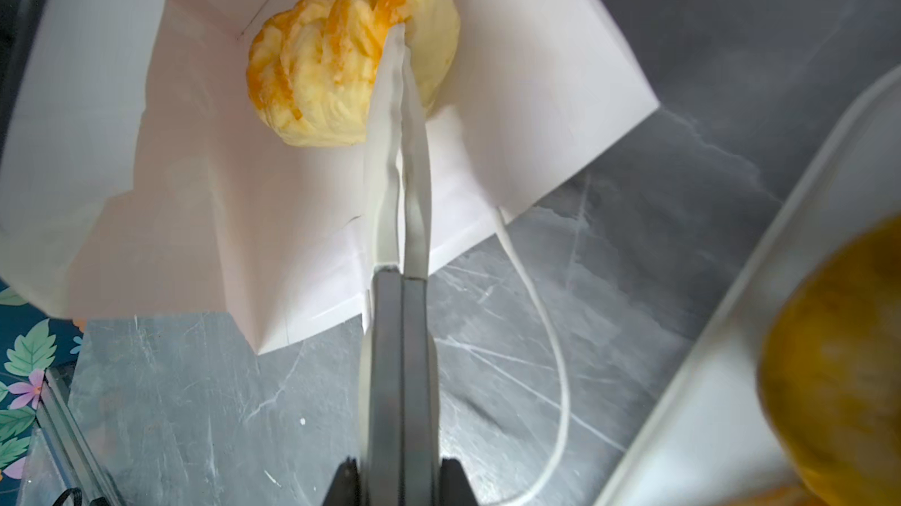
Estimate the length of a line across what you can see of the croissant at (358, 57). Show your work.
Real size ≈ 10.0 cm
Edge pixels: (254, 106), (457, 12)
Size in pixels = √((457 - 254)² + (106 - 12)²) = 224 px
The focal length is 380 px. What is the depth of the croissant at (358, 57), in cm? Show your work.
Distance = focal length · real size / size in pixels = 380 · 10.0 / 224 = 17.0 cm
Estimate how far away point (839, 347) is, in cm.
10.4
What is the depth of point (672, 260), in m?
0.153
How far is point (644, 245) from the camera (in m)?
0.158
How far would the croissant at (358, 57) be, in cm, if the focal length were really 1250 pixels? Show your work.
Distance = focal length · real size / size in pixels = 1250 · 10.0 / 224 = 55.8 cm
